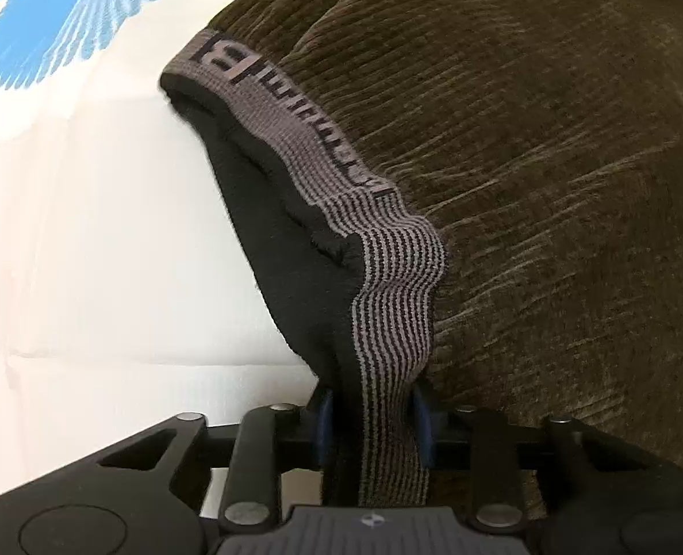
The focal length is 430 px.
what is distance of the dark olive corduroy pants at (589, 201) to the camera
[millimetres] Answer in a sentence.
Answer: Relative to the camera, the dark olive corduroy pants at (589, 201) sits at a depth of 173mm.
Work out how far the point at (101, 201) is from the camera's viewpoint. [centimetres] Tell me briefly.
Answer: The depth of the point at (101, 201) is 21.9cm.
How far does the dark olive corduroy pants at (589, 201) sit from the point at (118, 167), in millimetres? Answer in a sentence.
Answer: As the crow flies, the point at (118, 167) to the dark olive corduroy pants at (589, 201) is 255mm.
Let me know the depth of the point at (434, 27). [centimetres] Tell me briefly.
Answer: The point at (434, 27) is at a depth of 19.9cm.
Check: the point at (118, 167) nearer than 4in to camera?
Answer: no
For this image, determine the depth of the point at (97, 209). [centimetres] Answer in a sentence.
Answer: The estimated depth of the point at (97, 209) from the camera is 21.8cm.
